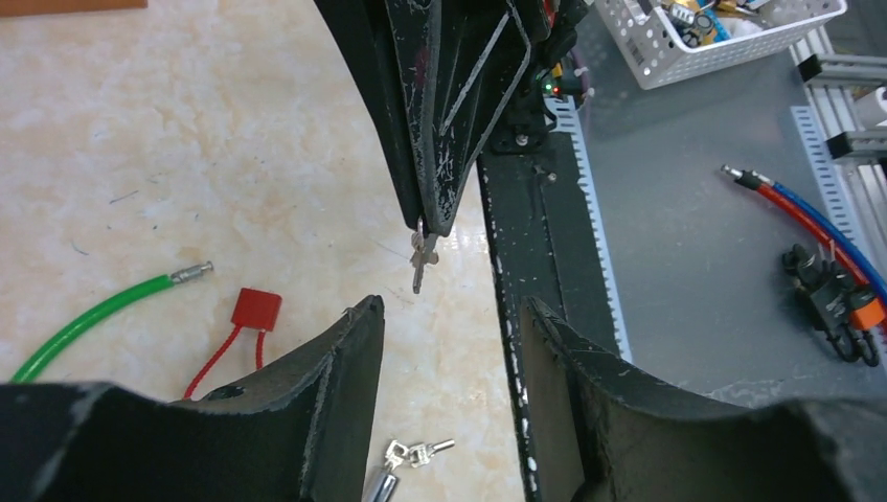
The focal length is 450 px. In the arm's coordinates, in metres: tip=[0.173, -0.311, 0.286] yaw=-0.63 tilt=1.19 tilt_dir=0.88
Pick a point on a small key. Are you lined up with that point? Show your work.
Small key: at (419, 454)
Where the gripper would land if lowered straight down: (401, 364)
Offset right in the image ≈ 0.018 m
Offset up in the image ≈ -0.075 m
Image right, in the arm's axes = (cos(yaw), sin(yaw)) = (cos(-0.63), sin(-0.63)) = (0.808, -0.589)
Image up, in the arm's axes = (-sin(yaw), cos(yaw)) = (0.589, 0.808)
Move = offset right × image right + offset up × image up = 0.018 × (0.808, -0.589) + (-0.075) × (0.589, 0.808) = (-0.030, -0.071) m
Goal = tip + move = (0.173, -0.311) + (-0.030, -0.071) = (0.143, -0.382) m
Distance to move = √((-0.030)² + (-0.071)²) = 0.077 m
Lined up (within 0.02 m)? 0.077 ≥ 0.02, so no
